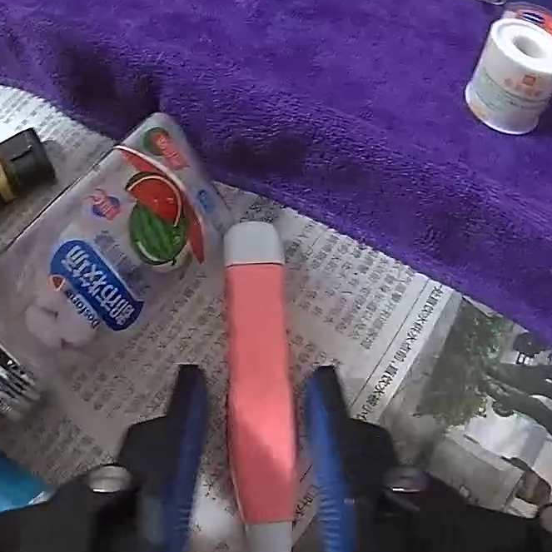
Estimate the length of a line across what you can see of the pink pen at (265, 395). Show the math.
Physical span ≈ 1.5 cm
Opposite edges: (228, 398), (292, 394)
Span in pixels = √((292 − 228)² + (398 − 394)²) = 64 px
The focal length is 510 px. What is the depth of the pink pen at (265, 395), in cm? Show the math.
Depth = focal length × physical span ÷ span in pixels = 510 × 1.5 ÷ 64 = 12.0 cm
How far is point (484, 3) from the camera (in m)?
0.201
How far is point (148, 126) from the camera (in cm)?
11.9
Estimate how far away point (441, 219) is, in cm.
11.9
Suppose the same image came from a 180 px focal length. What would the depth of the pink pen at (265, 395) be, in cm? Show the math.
Depth = focal length × physical span ÷ span in pixels = 180 × 1.5 ÷ 64 = 4.2 cm
